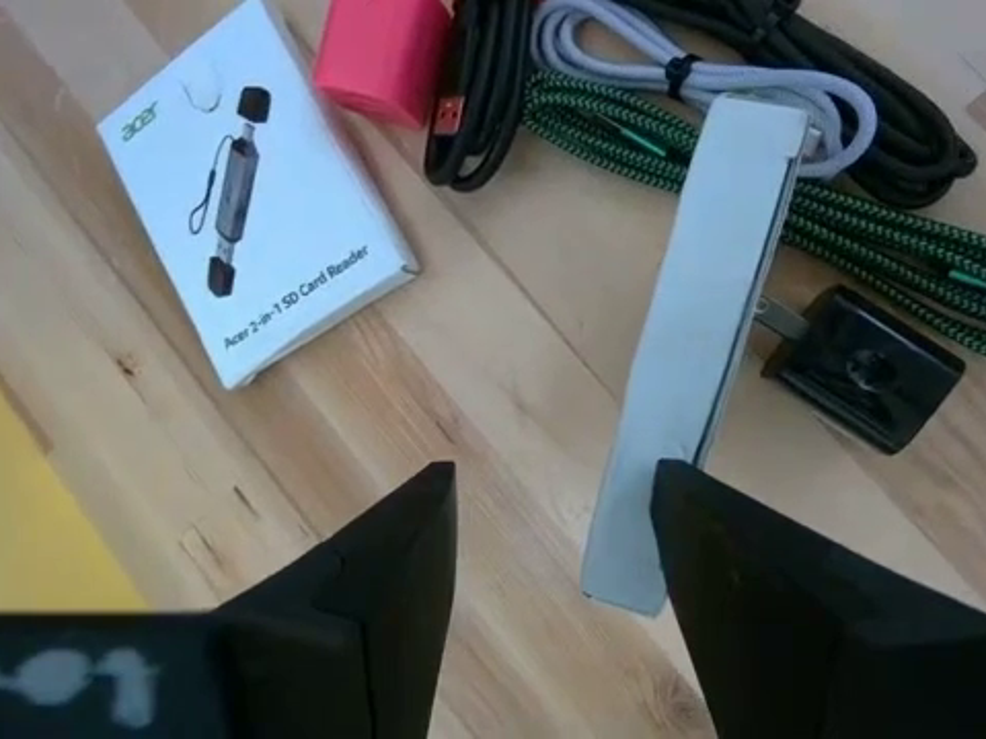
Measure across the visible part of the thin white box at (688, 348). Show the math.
Real size ≈ 9.3 cm
Edge pixels: (605, 601), (770, 100)
Apparent size = √((770 − 605)² + (601 − 100)²) = 527 px
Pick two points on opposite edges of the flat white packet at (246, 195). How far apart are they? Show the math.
Real size ≈ 11.9 cm
Edge pixels: (171, 62), (324, 331)
Apparent size = √((324 − 171)² + (331 − 62)²) = 309 px
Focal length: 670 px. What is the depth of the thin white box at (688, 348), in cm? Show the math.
Depth = focal length × real size / apparent size = 670 × 9.3 / 527 = 11.8 cm
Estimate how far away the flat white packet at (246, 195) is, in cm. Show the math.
Depth = focal length × real size / apparent size = 670 × 11.9 / 309 = 25.8 cm
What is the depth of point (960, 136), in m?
0.189
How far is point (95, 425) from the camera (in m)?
0.284
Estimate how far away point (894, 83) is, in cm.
18.0
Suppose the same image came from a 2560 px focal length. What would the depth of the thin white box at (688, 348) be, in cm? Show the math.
Depth = focal length × real size / apparent size = 2560 × 9.3 / 527 = 45.2 cm
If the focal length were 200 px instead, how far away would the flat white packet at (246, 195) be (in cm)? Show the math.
Depth = focal length × real size / apparent size = 200 × 11.9 / 309 = 7.7 cm
